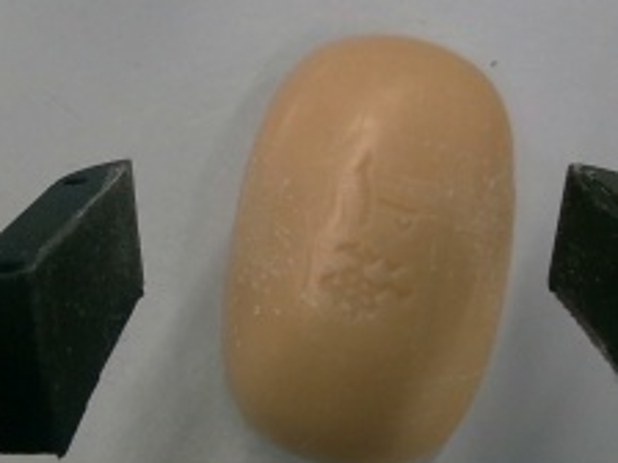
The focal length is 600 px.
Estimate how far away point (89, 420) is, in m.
0.142
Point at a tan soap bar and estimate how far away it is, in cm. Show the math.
Pixel: (371, 243)
Endpoints: (234, 230), (507, 272)
Size in the image = √((507 - 234)² + (272 - 230)²) = 276 px
Actual size ≈ 5.9 cm
Depth = focal length × actual size / size in the image = 600 × 5.9 / 276 = 12.8 cm
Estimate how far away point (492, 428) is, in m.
0.141
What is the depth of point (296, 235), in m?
0.123
